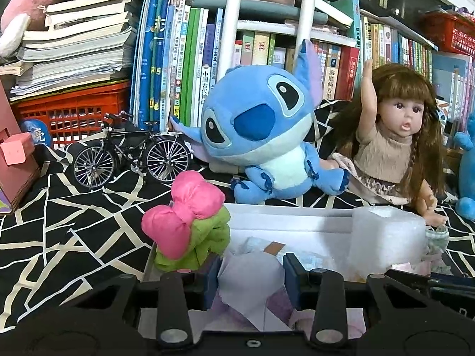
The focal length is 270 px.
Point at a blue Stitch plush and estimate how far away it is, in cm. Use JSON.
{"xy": [257, 114], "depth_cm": 28.5}
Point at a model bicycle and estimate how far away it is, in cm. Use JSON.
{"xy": [159, 156], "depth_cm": 37.0}
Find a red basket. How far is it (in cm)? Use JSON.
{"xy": [72, 116], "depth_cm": 33.2}
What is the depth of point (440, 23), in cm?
41.2
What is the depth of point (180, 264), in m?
0.20
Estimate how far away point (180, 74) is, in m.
0.36
